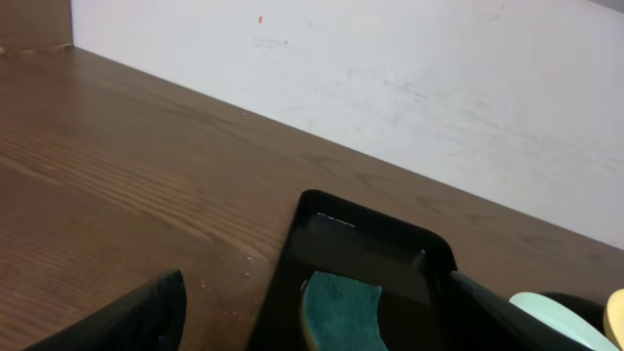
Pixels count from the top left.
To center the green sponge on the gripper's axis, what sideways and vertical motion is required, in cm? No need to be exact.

2 cm right, then 14 cm down

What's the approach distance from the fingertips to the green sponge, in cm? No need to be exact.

~13 cm

